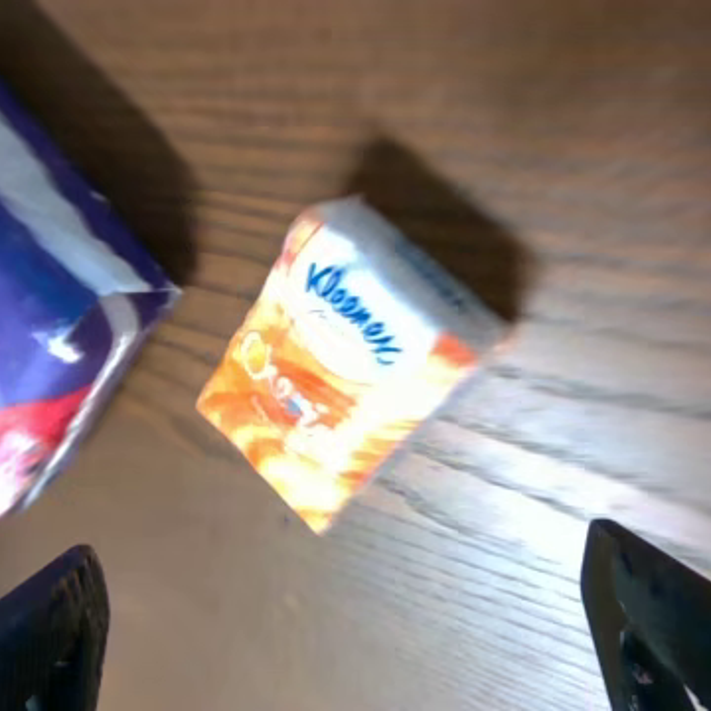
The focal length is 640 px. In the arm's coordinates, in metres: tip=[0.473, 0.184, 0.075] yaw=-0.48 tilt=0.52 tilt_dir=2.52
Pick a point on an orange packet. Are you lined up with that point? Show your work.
Orange packet: pixel (364, 334)
Spot straight below the gripper: (491, 389)
Offset right in the image ≈ -0.022 m
Offset up in the image ≈ 0.020 m
Image right, in the arm's axes = (cos(yaw), sin(yaw)) = (cos(-0.48), sin(-0.48)) = (0.887, -0.462)
Image up, in the arm's axes = (-sin(yaw), cos(yaw)) = (0.462, 0.887)
Move = offset right · image right + offset up · image up = -0.022 · (0.887, -0.462) + 0.020 · (0.462, 0.887) = (-0.010, 0.028) m
Goal = tip + move = (0.473, 0.184) + (-0.010, 0.028) = (0.463, 0.212) m
Distance to move = √((-0.010)² + 0.028²) = 0.030 m
Lined up (within 0.02 m)? 0.030 ≥ 0.02, so no
